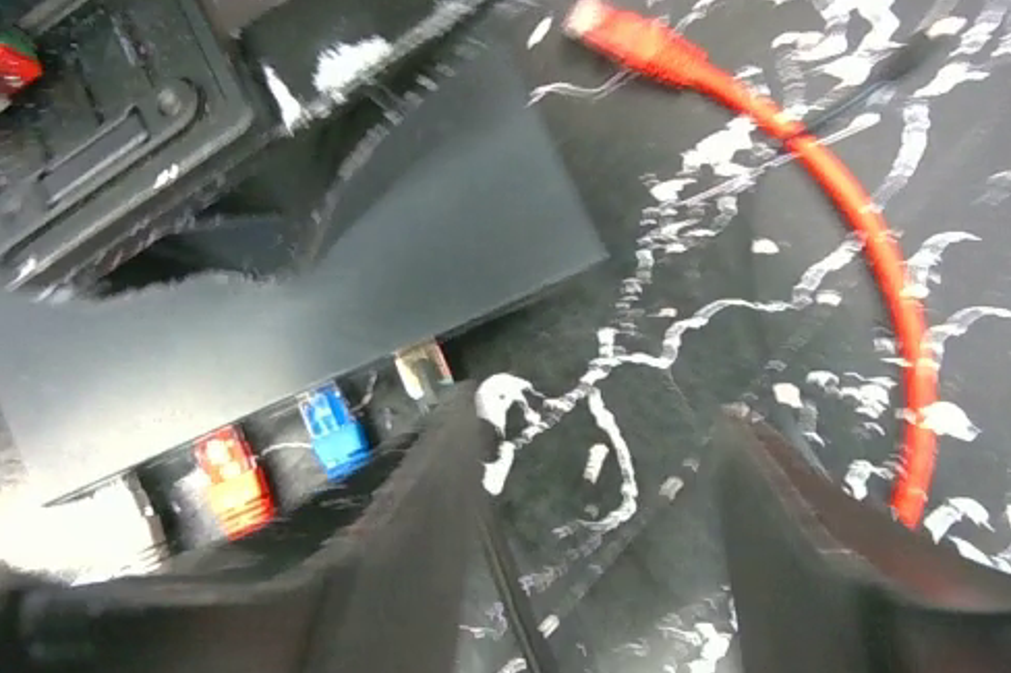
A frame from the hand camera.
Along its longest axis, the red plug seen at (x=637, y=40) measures 2 inches.
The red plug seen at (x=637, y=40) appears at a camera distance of 10 inches.
